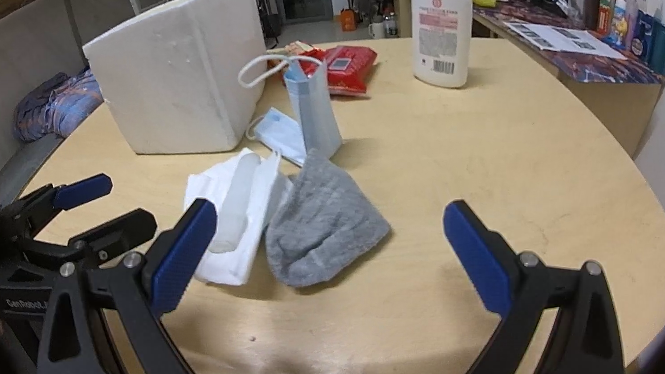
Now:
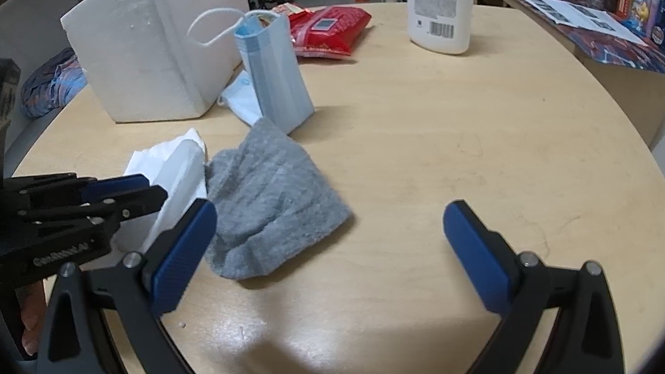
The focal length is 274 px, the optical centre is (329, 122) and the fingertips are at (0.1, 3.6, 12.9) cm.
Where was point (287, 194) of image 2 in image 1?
[343, 214]
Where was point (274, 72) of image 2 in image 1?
[317, 111]
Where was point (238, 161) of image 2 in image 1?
[298, 187]
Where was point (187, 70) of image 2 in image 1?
[223, 106]
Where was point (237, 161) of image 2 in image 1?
[297, 187]
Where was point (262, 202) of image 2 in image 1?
[319, 221]
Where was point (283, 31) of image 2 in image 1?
[323, 76]
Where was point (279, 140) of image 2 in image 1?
[331, 168]
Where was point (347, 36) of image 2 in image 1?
[360, 74]
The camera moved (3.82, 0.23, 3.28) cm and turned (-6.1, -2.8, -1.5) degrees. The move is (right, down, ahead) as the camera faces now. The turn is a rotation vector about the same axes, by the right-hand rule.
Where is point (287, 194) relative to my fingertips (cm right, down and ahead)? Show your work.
Same point in image 1: (343, 214)
Lens distortion: small
With the camera's turn undone = (343, 214) rotated by (6.1, 2.8, 1.5) degrees = (354, 183)
Parallax in x = 354 − 287 = 67 px
Pixels from centre = 354 − 329 = 25 px
Depth = (focal length × move right − pixels from centre × move ahead) / parallax = (274 × 3.82 − 25 × 3.28) / 67 = (1046.68 − 82) / 67 = 964.68 / 67 = 14.4 cm
Right of the camera = (x − centre x) × depth / focal length = (287 − 329) × 14.4 / 274 = -2.2 cm
Down from the camera = (y − centre y) × depth / focal length = (194 − 122) × 14.4 / 274 = 3.8 cm
From the fingertips = (right, down, depth) − fingertips = (-2.2, 3.8, 14.4) − (0.1, 3.6, 12.9) = (-2.3, 0.2, 1.5) cm
If I closed now, would that point be between the fingertips? maybe
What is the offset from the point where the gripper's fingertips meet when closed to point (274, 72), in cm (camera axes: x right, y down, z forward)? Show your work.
Same point in image 1: (317, 111)
Lens distortion: small
With the camera's turn undone = (317, 111) rotated by (6.1, 2.8, 1.5) degrees = (331, 81)
Parallax in x = 331 − 274 = 57 px
Pixels from centre = 331 − 329 = 2 px
Depth = (focal length × move right − pixels from centre × move ahead) / parallax = (274 × 3.82 − 2 × 3.28) / 57 = (1046.68 − 6.56) / 57 = 1040.12 / 57 = 18.2 cm
Right of the camera ≈ -3.8 cm
Down from the camera ≈ -3.4 cm
From the fingertips = (right, down, depth) − fingertips = (-3.8, -3.4, 18.2) − (0.1, 3.6, 12.9) = (-3.9, -7.0, 5.3) cm
If I closed now, would that point be between the fingertips? no
